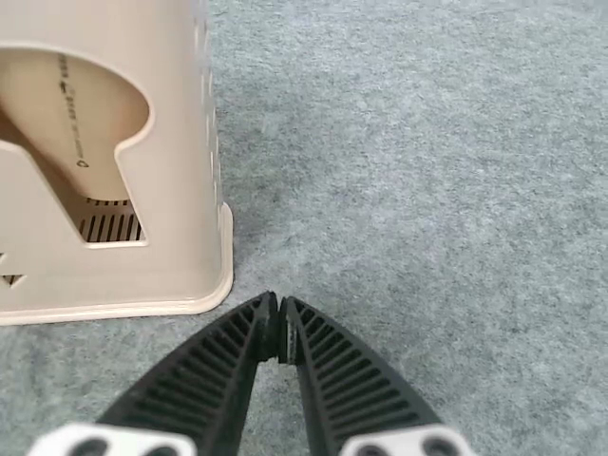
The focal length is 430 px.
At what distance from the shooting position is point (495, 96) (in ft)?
0.907

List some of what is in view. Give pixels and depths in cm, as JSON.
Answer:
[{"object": "basket", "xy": [181, 190], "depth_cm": 13.6}]

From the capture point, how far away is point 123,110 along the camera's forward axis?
0.112m

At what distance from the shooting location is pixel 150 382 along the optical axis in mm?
89

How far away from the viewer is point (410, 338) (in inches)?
7.43

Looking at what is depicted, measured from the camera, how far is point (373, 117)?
26.5 cm

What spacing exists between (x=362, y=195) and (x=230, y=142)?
3.30 inches

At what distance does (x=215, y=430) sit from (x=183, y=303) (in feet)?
0.375

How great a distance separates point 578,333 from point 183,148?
0.599 ft

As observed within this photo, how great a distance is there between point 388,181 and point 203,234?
11.8 centimetres

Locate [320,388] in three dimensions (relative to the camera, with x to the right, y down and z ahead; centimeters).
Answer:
(0.4, 3.5, 9.3)

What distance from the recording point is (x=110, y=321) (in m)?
0.191

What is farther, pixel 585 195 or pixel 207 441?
pixel 585 195

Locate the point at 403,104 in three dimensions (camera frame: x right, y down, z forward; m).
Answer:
(0.065, -0.076, 0.272)

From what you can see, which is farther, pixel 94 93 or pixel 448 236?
pixel 448 236

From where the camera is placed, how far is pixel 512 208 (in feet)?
0.747

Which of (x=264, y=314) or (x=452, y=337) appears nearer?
(x=264, y=314)

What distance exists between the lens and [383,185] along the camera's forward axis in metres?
0.236
